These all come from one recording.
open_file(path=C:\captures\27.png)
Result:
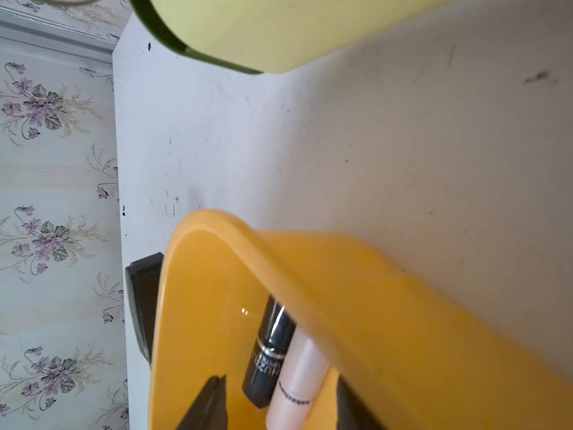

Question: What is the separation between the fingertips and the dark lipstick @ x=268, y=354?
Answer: Roughly 0.047 meters

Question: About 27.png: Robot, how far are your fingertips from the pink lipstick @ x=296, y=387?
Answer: Roughly 0.041 meters

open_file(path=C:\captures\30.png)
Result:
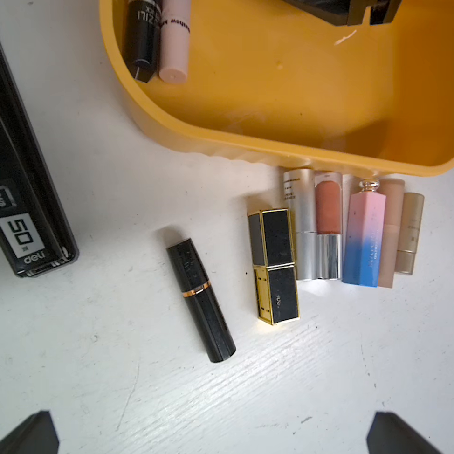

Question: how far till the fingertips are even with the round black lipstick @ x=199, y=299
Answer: Roughly 0.106 meters

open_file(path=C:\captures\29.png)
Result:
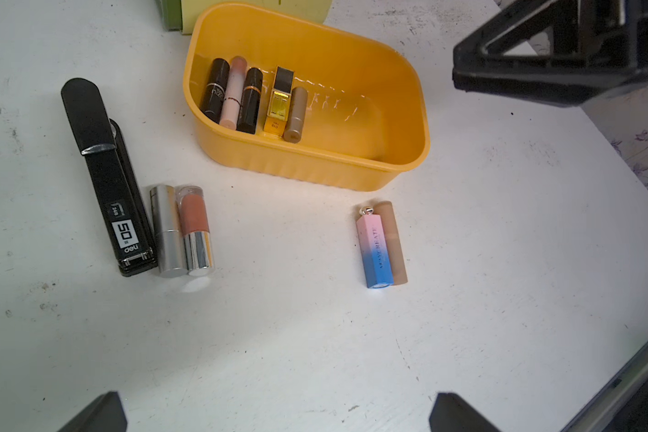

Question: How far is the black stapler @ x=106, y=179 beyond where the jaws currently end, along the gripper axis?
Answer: Roughly 0.169 meters

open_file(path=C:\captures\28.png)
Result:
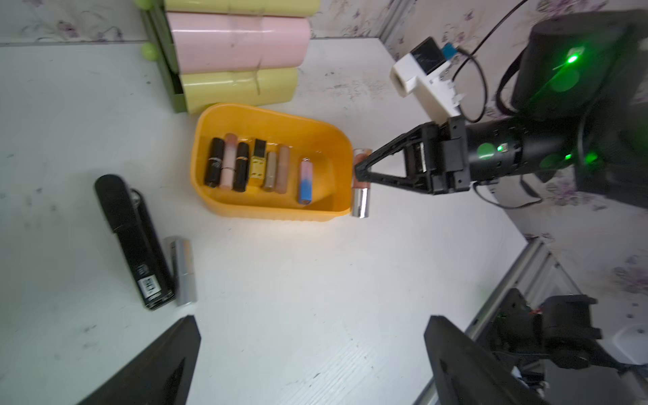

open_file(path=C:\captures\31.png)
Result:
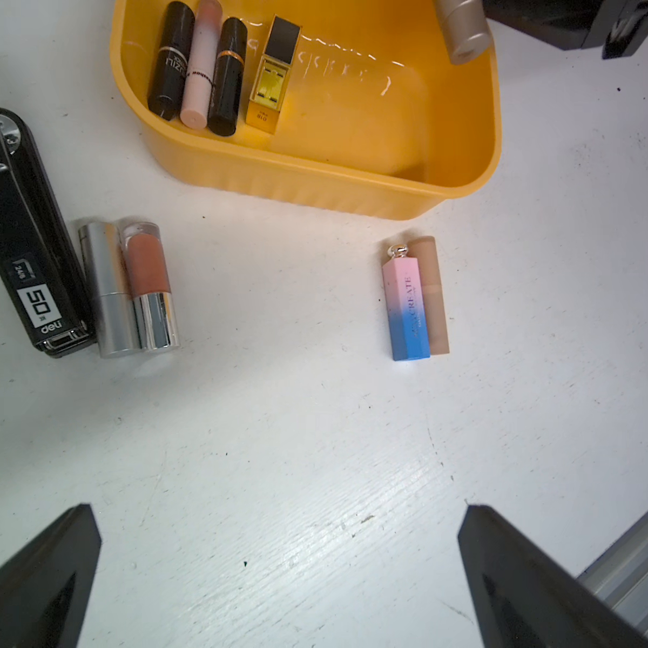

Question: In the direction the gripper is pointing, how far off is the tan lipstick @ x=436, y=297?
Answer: Roughly 0.181 meters

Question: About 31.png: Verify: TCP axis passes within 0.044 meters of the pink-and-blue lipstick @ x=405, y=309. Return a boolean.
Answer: False

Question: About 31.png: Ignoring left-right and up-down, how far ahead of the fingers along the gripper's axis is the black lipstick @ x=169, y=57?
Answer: Roughly 0.227 meters

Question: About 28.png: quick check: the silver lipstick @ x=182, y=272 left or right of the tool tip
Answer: Left

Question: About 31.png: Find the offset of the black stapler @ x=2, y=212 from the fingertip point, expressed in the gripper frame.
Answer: Left 0.144 meters, then up 0.051 meters, then forward 0.123 meters

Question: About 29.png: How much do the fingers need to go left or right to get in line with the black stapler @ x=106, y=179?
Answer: Left 0.140 meters

